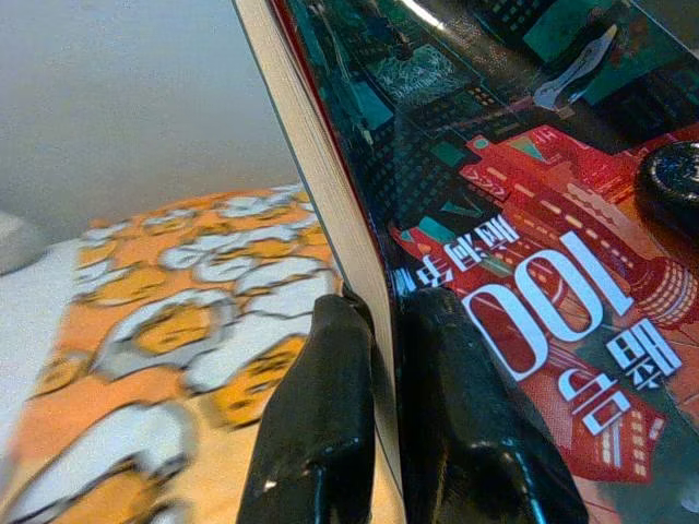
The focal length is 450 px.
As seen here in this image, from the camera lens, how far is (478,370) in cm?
6.4

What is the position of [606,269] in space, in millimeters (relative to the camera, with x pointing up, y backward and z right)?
(-2, -118, 68)

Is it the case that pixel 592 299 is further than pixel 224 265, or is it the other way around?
pixel 224 265

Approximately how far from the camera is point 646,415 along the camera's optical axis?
112 mm

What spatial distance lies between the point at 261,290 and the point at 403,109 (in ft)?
1.865

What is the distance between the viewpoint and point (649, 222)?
0.410ft

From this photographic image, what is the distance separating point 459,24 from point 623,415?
121 millimetres

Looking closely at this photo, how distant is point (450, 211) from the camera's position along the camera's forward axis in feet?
0.388

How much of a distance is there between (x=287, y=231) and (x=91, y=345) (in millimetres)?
391

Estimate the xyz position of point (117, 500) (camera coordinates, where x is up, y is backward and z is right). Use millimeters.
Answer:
(-188, -347, -185)

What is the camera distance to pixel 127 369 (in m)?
0.527

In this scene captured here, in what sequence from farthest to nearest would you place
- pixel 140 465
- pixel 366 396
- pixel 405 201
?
pixel 140 465, pixel 405 201, pixel 366 396

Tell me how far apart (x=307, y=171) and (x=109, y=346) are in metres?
0.601

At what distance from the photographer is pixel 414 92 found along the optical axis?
0.419 feet

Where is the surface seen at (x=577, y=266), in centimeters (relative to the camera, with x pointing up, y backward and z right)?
(-0.1, -11.7, 5.9)

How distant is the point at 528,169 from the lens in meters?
0.127

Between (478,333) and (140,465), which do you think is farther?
(140,465)

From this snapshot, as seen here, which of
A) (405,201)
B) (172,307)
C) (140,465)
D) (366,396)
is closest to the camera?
(366,396)

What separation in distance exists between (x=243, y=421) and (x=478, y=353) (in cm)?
38.8

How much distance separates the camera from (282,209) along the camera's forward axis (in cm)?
99.0

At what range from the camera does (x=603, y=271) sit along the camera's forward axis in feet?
0.386

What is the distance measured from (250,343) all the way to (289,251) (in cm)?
27.1

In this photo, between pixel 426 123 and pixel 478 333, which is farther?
pixel 426 123
